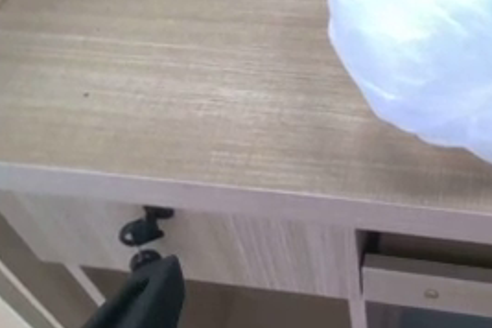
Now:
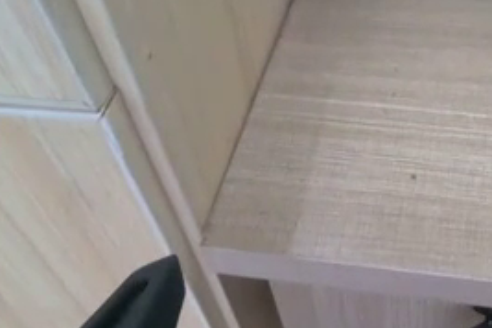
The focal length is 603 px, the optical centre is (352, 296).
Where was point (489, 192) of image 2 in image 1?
[144, 106]
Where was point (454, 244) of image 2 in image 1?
[99, 146]
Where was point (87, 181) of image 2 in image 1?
out of view
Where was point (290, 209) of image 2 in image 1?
out of view
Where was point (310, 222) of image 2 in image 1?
out of view
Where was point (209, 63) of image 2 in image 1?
out of view
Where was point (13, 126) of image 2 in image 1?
out of view
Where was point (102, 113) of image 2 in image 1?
out of view
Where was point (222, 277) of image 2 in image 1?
out of view
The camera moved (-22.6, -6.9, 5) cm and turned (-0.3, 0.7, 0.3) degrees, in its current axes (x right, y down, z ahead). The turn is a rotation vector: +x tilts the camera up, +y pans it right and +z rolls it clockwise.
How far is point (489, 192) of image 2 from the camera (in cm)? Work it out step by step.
In image 1: (144, 106)
Lens distortion: small
Corrected for the turn = (144, 106) rotated by (0.3, -0.7, -0.3) degrees = (134, 103)
Disparity in x = 134 - 489 = -355 px
Pixels from centre = 134 - 352 = -218 px
Depth = (focal length * move right - pixels from centre * move ahead) / disparity = (603 * (-22.6) - (-218) * 5) / (-355) = (-13627.8 - (-1090)) / (-355) = -12537.8 / (-355) = 35.3 cm
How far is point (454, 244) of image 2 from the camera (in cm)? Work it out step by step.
In image 1: (99, 146)
Lens distortion: small
Corrected for the turn = (99, 146) rotated by (0.3, -0.7, -0.3) degrees = (89, 143)
Disparity in x = 89 - 454 = -365 px
Pixels from centre = 89 - 352 = -263 px
Depth = (focal length * move right - pixels from centre * move ahead) / disparity = (603 * (-22.6) - (-263) * 5) / (-365) = (-13627.8 - (-1315)) / (-365) = -12312.8 / (-365) = 33.7 cm
